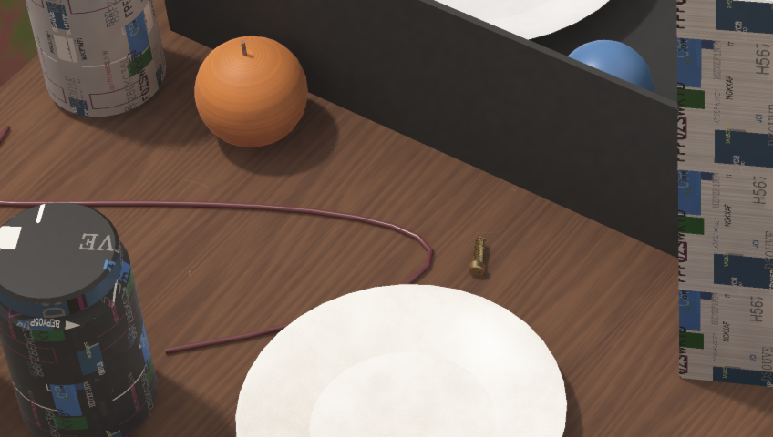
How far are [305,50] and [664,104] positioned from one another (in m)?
0.262

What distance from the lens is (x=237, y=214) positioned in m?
1.625

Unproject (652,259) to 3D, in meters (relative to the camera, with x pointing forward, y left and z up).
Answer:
(1.576, -0.149, -0.023)

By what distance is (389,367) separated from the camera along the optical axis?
1534mm

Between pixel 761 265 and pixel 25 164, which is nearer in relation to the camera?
pixel 761 265

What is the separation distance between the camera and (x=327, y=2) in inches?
63.53

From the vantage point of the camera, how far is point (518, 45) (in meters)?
1.533

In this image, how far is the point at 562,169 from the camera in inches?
62.39

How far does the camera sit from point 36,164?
166.6cm

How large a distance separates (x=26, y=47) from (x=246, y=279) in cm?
74.9

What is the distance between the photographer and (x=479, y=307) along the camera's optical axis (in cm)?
154.2

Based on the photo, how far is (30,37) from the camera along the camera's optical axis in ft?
7.499

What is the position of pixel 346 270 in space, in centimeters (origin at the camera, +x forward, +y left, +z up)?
(158.9, 2.2, -3.0)

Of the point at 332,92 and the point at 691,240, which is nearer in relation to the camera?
the point at 691,240

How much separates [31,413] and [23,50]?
0.827 meters

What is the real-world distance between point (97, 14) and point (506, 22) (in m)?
0.253

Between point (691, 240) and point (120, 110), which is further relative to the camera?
point (120, 110)

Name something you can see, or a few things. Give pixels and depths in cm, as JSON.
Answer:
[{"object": "jar", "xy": [73, 324], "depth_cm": 143.5}]
